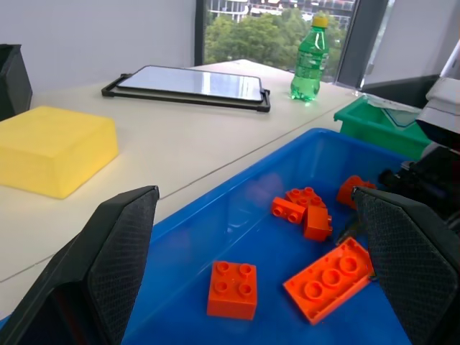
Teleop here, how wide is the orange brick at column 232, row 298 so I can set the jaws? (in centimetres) 3.0 centimeters
